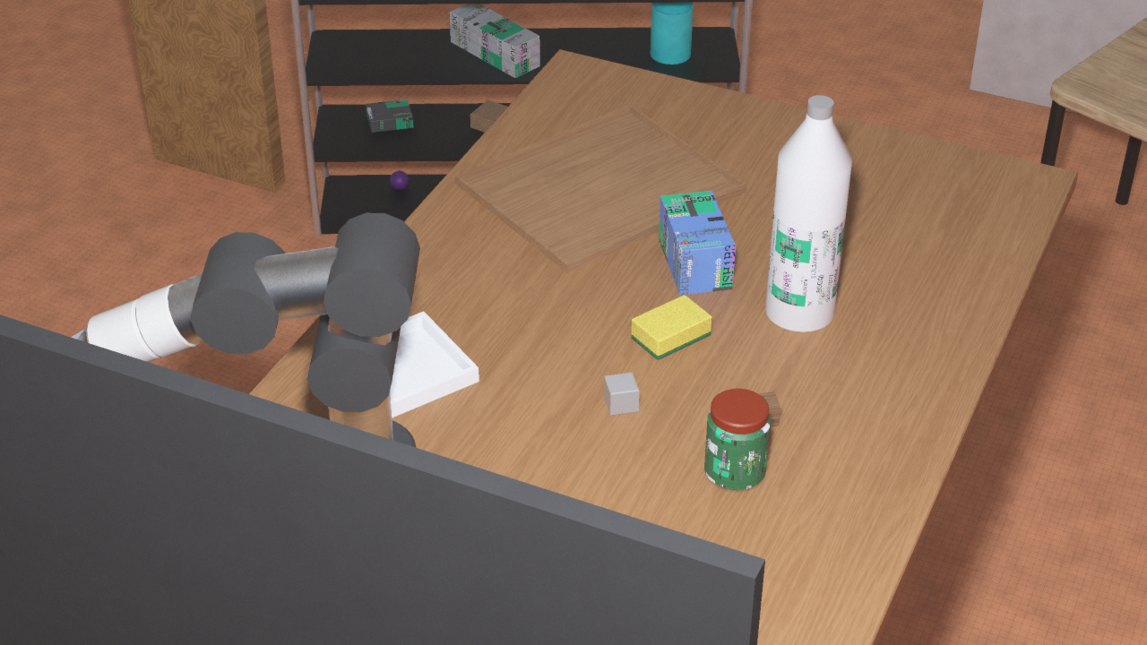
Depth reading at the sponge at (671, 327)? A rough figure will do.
~8 feet
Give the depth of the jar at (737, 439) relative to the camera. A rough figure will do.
~7 feet
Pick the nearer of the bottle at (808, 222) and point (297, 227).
The bottle at (808, 222)
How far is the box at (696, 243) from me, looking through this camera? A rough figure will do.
~8 feet
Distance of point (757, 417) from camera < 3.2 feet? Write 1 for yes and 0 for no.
0
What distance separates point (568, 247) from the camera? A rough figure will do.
~8 feet
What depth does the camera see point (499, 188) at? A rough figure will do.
~9 feet
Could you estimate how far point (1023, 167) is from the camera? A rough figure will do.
~9 feet
